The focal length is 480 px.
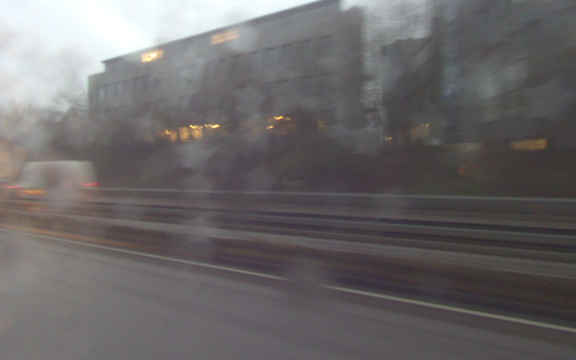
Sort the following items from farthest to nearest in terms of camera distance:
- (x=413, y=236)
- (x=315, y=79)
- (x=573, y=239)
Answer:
(x=315, y=79) > (x=413, y=236) > (x=573, y=239)

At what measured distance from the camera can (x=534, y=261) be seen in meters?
6.43

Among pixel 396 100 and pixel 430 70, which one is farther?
pixel 396 100

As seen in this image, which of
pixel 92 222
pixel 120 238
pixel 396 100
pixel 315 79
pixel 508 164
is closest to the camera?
pixel 120 238

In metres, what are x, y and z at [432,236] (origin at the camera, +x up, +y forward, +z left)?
(-0.76, 7.01, -1.98)

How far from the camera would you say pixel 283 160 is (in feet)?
109

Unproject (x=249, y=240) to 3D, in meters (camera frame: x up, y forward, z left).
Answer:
(-1.25, 10.13, 0.83)

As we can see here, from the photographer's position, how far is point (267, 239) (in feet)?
33.6

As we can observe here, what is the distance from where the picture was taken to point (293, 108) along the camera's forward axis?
122 ft

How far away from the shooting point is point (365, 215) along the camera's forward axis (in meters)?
8.20

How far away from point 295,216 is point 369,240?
6.70 feet

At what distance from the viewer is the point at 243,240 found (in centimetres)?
1031

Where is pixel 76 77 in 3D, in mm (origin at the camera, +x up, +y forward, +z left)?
(10676, 48608, 22607)

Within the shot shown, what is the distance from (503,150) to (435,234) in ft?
63.5

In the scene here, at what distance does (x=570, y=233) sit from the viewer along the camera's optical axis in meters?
6.64

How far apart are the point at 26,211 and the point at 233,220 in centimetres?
894

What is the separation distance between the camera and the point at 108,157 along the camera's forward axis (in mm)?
45620

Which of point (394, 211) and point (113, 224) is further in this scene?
point (113, 224)

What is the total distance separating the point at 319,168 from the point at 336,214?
67.5ft

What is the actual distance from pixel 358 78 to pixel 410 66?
278 centimetres

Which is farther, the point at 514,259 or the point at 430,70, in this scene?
the point at 430,70

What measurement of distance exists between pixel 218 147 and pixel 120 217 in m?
27.9

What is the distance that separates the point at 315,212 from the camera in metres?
8.63
